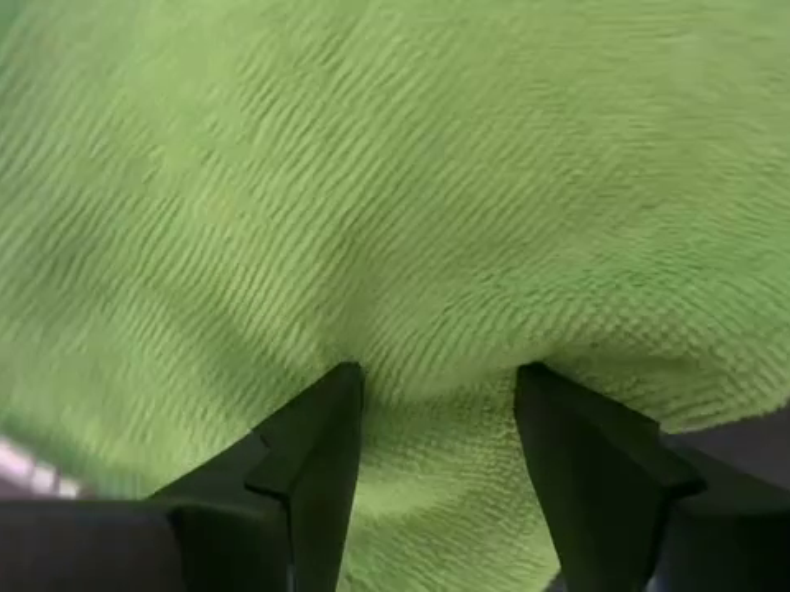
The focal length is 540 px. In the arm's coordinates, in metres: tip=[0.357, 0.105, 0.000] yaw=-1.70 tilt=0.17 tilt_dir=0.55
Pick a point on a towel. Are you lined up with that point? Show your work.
Towel: pixel (436, 388)
Going straight down, the gripper lands at: (446, 383)
Offset right in the picture ~ -0.003 m
Offset up in the picture ~ -0.002 m
Picture right, in the arm's axes = (cos(yaw), sin(yaw)) = (cos(-1.70), sin(-1.70)) = (-0.129, -0.992)
Picture up, in the arm's axes = (-sin(yaw), cos(yaw)) = (0.992, -0.129)
Move = offset right * picture right + offset up * picture up = -0.003 * (-0.129, -0.992) + (-0.002) * (0.992, -0.129) = (-0.002, 0.003) m
Target = tip + move = (0.357, 0.105) + (-0.002, 0.003) = (0.355, 0.108) m
Length of the move = sqrt((-0.002)**2 + 0.003**2) = 0.004 m
Lined up (within 0.02 m)? 0.004 < 0.02, so yes
